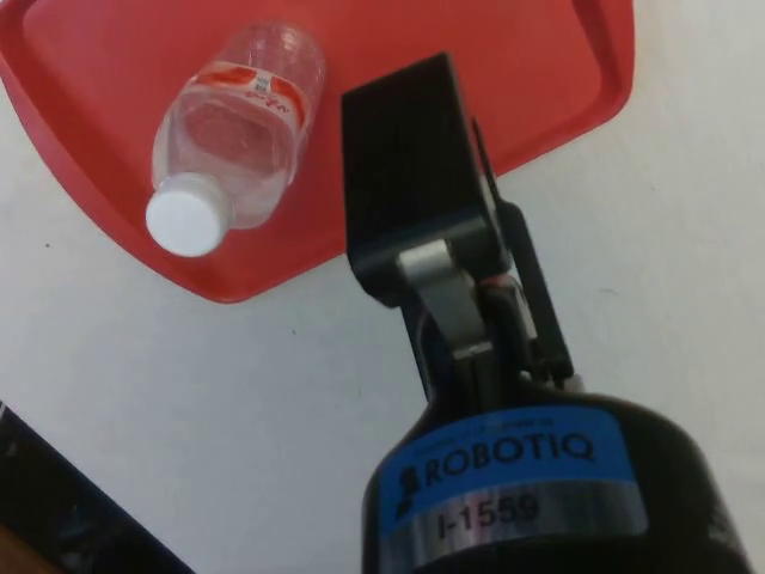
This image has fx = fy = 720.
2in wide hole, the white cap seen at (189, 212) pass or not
Yes.
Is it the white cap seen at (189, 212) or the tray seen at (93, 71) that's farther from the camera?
tray
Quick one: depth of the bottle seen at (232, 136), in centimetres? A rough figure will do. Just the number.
33
